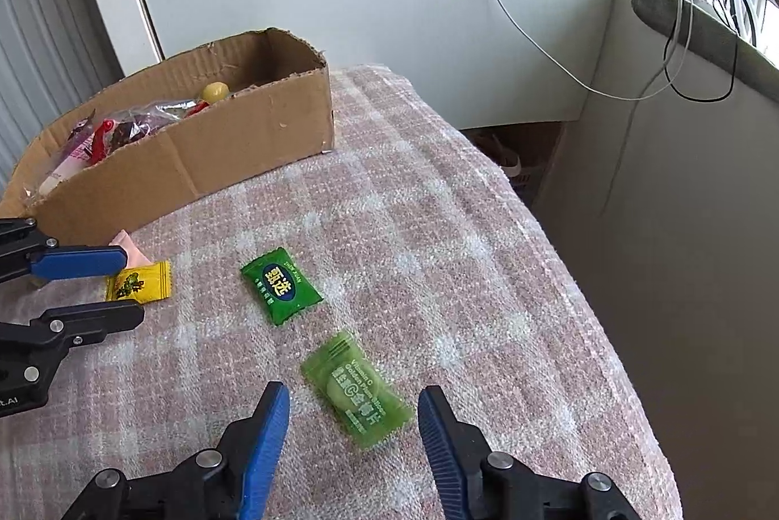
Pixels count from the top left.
Prompt: The small green sweet at (x=286, y=292) width? Reply in plain English.
Response: Something like 0.022 meters.

Prompt: Out of the cardboard box at (x=277, y=120) and the light-green packet at (x=365, y=405), which one is the farther away? Reply in plain English.
Response: The cardboard box is further away.

Prompt: How wide is the light-green packet at (x=365, y=405), so I know how far to open the claw? Reply in plain English.
Response: Probably around 0.022 meters.

